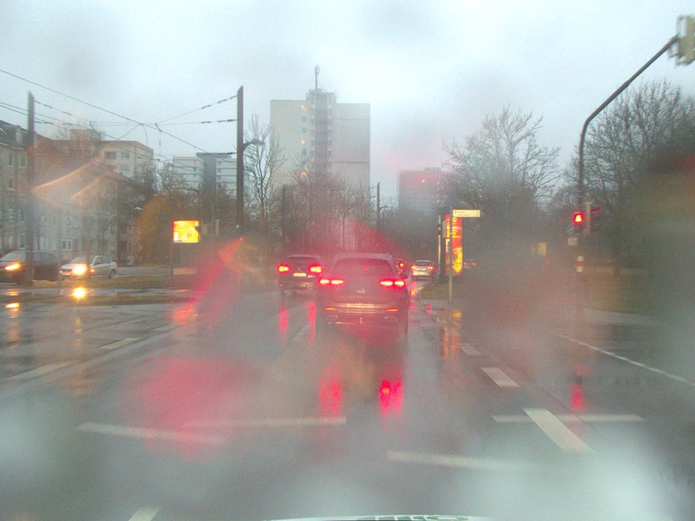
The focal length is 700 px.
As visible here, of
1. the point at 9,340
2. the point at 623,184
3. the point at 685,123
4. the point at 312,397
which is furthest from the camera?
the point at 623,184

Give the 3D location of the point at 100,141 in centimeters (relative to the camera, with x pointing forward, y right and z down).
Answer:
(3709, -1283, -593)

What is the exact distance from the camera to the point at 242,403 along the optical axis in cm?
748

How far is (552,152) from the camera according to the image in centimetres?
4226

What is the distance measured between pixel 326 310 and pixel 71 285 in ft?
77.5

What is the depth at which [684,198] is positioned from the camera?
115ft

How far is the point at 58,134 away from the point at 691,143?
31218 mm

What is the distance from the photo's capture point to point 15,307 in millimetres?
21667

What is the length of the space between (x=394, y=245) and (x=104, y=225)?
203 feet

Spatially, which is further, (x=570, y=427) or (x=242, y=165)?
(x=242, y=165)

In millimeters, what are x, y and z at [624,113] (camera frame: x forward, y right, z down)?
(43658, 17531, -8855)

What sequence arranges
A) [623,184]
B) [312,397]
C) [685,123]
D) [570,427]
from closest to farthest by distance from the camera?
[570,427]
[312,397]
[685,123]
[623,184]

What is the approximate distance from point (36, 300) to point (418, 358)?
1630 centimetres

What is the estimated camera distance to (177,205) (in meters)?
47.4

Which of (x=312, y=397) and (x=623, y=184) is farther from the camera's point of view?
(x=623, y=184)

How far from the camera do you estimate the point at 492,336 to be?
2579 centimetres

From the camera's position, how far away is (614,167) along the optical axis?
4503cm

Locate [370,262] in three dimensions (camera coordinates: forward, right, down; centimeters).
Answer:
(1305, 43, 4)

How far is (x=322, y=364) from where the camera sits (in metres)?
12.8

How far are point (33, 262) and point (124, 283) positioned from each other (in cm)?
1542

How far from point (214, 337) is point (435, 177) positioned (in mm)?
10382

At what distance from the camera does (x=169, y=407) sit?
7.14 meters

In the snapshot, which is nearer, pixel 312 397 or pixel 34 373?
pixel 34 373
